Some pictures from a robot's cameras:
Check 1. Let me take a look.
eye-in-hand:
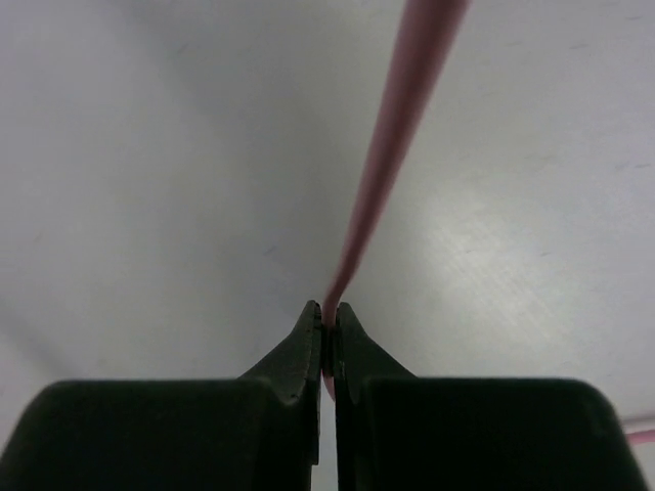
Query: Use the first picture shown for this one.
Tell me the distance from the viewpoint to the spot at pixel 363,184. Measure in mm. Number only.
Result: 150
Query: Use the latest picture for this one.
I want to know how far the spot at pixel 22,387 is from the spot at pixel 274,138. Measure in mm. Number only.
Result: 166
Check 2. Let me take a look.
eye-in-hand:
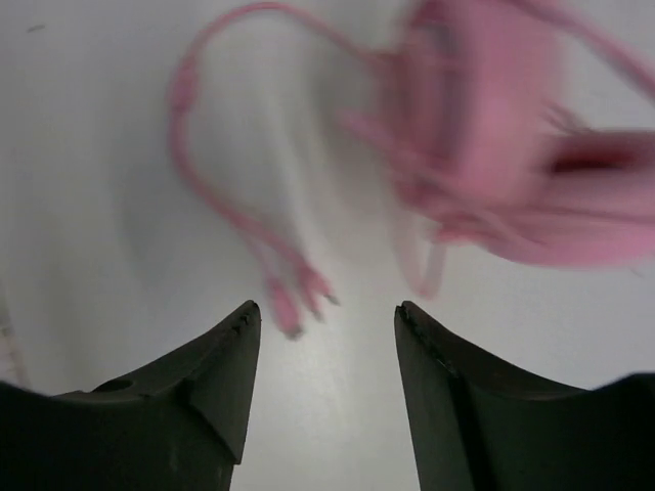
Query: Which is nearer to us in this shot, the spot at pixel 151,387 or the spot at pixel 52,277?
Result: spot at pixel 151,387
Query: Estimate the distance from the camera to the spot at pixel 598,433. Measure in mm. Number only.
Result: 43
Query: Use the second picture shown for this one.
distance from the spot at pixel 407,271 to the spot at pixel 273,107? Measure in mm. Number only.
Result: 154
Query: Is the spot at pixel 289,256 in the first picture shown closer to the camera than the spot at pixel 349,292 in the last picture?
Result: Yes.
